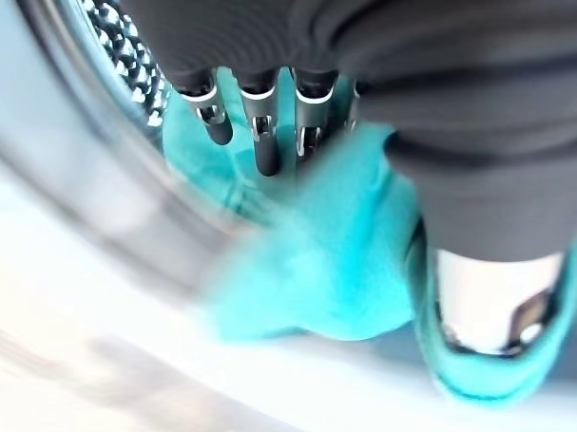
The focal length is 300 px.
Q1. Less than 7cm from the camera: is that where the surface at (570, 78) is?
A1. Yes.

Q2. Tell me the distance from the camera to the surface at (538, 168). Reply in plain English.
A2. It's about 6.0cm away.

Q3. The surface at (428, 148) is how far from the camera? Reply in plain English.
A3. 6.5cm, roughly.

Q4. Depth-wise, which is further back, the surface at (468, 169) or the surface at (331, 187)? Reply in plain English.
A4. The surface at (331, 187) lies farther out.

